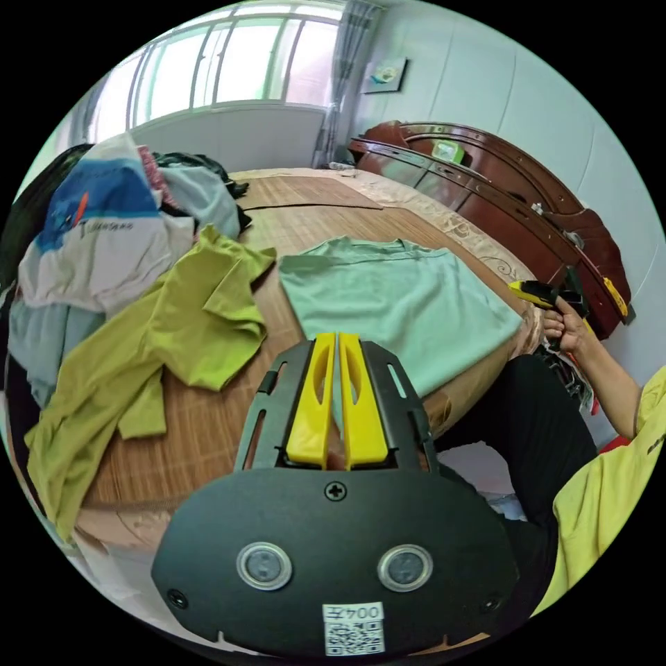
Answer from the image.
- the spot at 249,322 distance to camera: 0.325 meters
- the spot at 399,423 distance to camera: 0.071 meters
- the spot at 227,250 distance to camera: 0.366 meters
